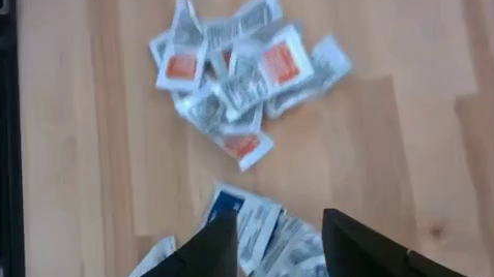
What is the real-world size of the white packet near [184, 59] at its longest?
Answer:
Roughly 2 inches
